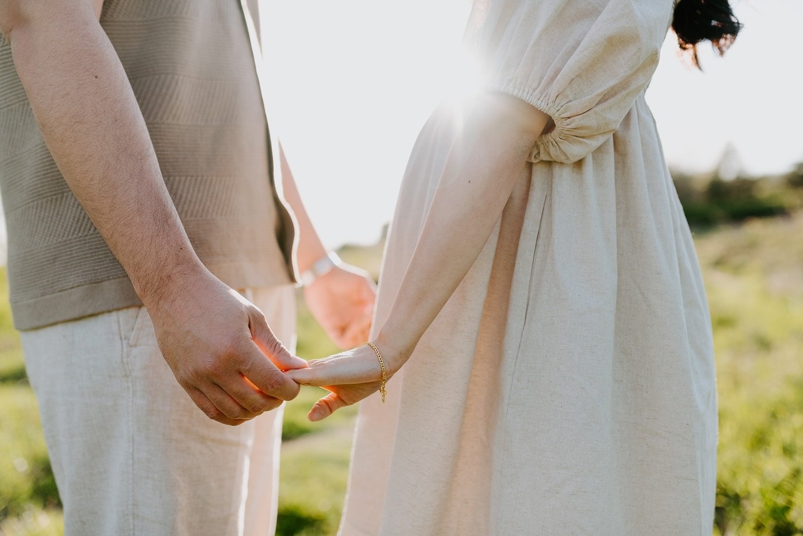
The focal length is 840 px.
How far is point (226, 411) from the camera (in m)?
0.683
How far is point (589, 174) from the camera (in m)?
0.742
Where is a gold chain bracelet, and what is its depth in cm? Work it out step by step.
Location: (383, 370)
Edges: (369, 341), (384, 402)
Apparent size = √((384 − 369)² + (402 − 341)²) = 63 px
Actual size ≈ 5.5 cm
Depth = focal length × actual size / apparent size = 840 × 5.5 / 63 = 73.3 cm
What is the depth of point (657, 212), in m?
0.768
